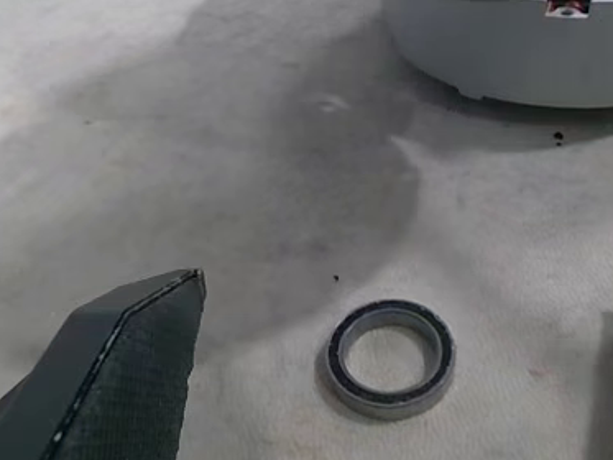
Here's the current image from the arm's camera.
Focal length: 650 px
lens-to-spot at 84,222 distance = 6 inches
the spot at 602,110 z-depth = 6 inches
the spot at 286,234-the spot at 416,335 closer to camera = the spot at 416,335
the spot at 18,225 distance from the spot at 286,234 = 2 inches
